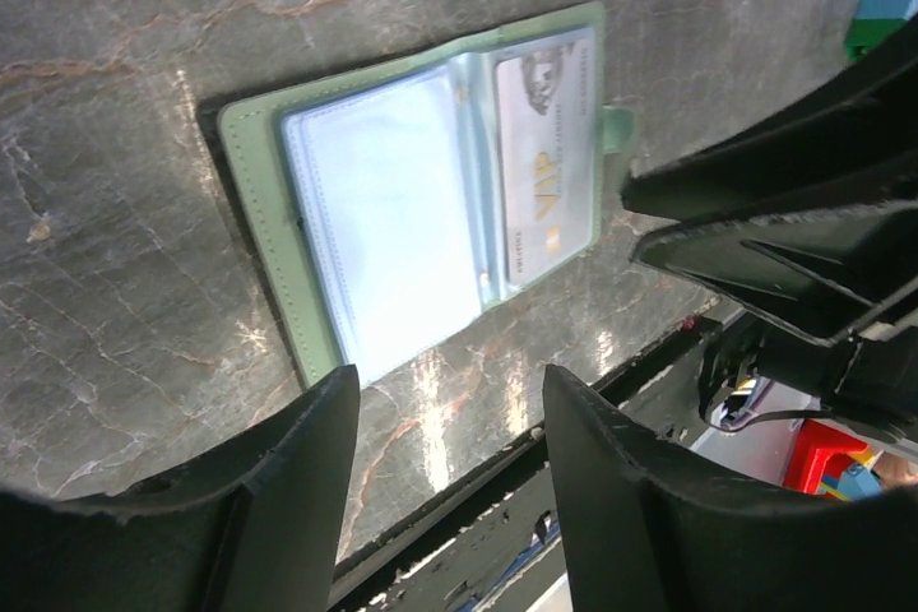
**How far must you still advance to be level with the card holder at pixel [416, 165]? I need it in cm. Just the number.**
6.3

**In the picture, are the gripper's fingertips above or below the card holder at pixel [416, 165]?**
below

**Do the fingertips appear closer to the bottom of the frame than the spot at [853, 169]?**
yes

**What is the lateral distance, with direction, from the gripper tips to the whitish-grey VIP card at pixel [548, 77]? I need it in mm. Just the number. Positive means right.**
36

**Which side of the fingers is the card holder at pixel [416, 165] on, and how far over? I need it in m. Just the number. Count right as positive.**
-0.011

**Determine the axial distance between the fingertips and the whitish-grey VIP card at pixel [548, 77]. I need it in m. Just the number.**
0.111

